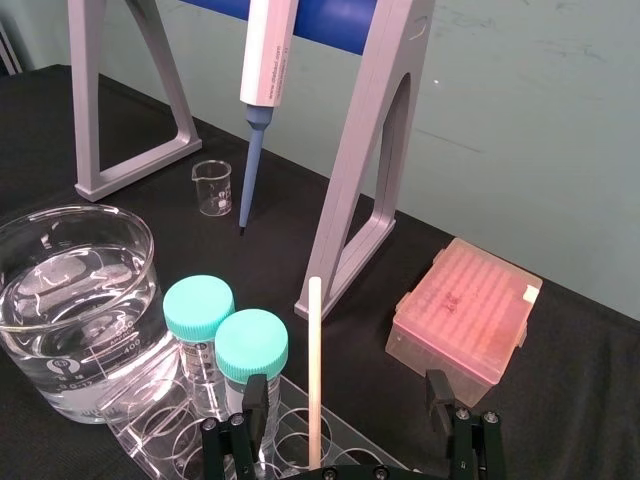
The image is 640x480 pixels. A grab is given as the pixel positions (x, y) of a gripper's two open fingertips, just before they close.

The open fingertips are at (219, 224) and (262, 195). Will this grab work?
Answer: No

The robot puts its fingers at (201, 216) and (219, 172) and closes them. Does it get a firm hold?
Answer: Yes

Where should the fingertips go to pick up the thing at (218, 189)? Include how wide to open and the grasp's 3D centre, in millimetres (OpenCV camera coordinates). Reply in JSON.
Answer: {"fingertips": [[185, 195], [241, 191]], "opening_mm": 59, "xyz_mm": [-120, -58, 429]}

